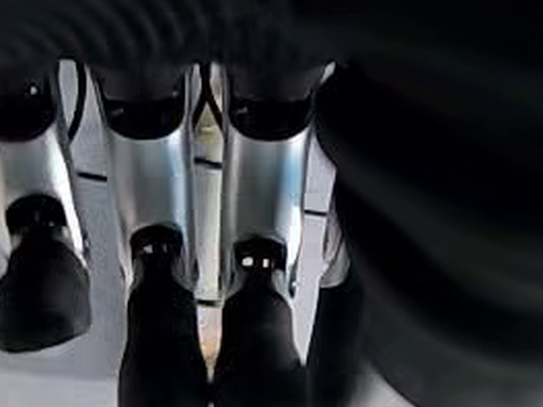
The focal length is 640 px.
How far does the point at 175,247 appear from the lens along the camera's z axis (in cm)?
15.6

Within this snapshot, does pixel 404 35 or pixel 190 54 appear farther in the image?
pixel 190 54

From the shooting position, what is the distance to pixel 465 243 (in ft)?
0.22

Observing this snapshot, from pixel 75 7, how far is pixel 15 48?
0.02 metres

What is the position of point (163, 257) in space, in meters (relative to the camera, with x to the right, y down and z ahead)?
(-0.026, 0.013, 0.154)

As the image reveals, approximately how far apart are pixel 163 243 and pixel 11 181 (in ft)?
0.12

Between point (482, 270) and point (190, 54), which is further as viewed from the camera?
point (190, 54)

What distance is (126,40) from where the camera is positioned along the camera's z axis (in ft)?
0.28

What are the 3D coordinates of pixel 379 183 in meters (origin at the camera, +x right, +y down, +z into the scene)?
(0.012, -0.002, 0.072)

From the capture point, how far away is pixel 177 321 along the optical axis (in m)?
0.14

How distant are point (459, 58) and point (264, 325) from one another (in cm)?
8.8

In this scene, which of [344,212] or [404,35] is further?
[344,212]

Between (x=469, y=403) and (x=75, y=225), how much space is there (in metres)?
0.09

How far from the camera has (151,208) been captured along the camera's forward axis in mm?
151

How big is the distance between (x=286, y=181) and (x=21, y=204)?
56 millimetres

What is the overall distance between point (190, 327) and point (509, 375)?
0.259 ft

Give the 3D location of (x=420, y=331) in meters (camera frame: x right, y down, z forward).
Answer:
(0.018, 0.016, 0.079)

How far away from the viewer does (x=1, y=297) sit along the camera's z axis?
123 millimetres

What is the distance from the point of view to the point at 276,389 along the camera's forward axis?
121 mm

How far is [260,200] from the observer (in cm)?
14.3

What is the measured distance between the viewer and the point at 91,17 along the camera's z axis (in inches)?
3.21
